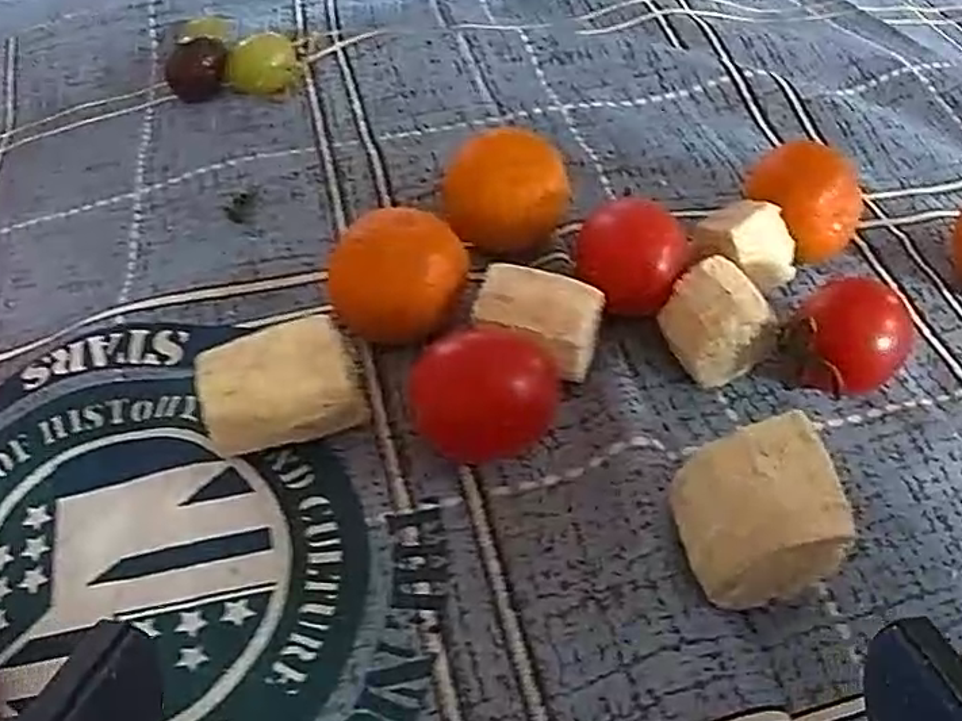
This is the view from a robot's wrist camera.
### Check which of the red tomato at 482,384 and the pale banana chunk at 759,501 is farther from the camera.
red tomato

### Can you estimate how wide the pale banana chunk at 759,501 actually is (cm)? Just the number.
3.3

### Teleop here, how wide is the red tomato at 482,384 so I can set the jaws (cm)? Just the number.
3.2

